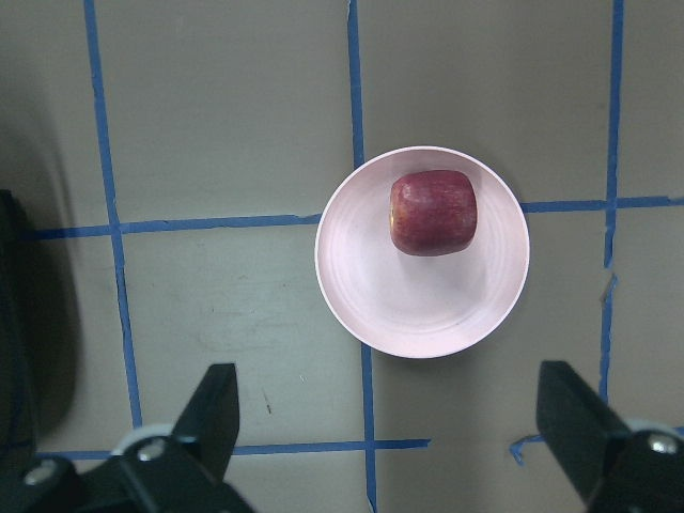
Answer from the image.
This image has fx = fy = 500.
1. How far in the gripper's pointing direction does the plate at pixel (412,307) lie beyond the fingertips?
0.318 m.
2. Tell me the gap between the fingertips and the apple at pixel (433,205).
0.253 m.
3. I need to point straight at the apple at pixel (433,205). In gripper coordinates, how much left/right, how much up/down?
Right: 0.048 m / up: 0.028 m.
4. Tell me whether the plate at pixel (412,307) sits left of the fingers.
No.
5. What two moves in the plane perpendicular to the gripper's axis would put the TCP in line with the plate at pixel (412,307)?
Right: 0.041 m / down: 0.079 m.
